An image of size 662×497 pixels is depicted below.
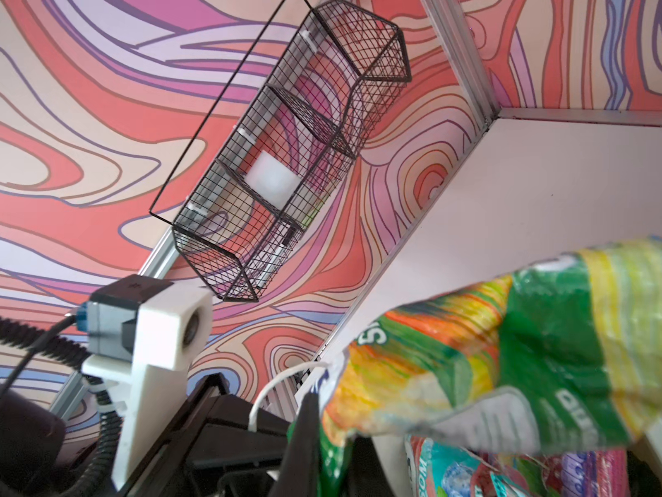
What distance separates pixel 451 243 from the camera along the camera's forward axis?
523mm

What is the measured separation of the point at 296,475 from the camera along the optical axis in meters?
0.060

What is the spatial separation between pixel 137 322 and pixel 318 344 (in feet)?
1.989

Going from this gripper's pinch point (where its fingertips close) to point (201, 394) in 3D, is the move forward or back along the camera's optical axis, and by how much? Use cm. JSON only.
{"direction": "forward", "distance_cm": 9.0}

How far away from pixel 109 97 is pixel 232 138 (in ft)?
0.509

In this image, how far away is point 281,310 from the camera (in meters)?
0.610

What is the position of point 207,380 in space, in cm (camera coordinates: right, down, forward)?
(-8.7, 8.7, 19.4)

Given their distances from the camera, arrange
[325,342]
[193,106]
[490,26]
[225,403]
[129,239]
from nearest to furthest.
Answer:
[225,403], [193,106], [129,239], [490,26], [325,342]

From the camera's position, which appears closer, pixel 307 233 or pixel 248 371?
pixel 307 233

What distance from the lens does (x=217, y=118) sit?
0.415m

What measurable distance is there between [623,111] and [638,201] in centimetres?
16.7

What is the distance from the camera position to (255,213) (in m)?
0.488

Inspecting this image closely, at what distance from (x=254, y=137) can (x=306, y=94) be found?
0.349 ft

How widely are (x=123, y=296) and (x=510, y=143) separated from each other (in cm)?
63.5

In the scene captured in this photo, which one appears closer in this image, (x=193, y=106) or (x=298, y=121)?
(x=193, y=106)

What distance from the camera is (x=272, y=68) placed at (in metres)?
0.398

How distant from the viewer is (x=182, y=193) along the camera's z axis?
0.433 metres

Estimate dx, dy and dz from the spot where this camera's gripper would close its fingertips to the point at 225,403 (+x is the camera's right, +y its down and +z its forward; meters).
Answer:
(-0.060, 0.037, 0.071)

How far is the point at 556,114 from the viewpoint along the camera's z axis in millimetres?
511

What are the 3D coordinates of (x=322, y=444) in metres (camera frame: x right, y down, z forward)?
(-0.002, 0.046, 0.069)

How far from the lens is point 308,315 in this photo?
2.124 feet

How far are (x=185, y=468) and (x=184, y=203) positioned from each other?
353 millimetres

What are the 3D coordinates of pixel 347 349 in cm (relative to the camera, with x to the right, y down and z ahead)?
(0.5, 3.0, 8.8)

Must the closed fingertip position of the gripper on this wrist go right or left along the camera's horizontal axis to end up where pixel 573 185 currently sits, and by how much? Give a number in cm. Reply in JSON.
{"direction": "right", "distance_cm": 37.0}

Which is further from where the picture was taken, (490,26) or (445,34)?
(445,34)

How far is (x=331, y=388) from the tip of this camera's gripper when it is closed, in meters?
0.021

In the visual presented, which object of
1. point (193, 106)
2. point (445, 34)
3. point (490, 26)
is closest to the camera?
point (193, 106)
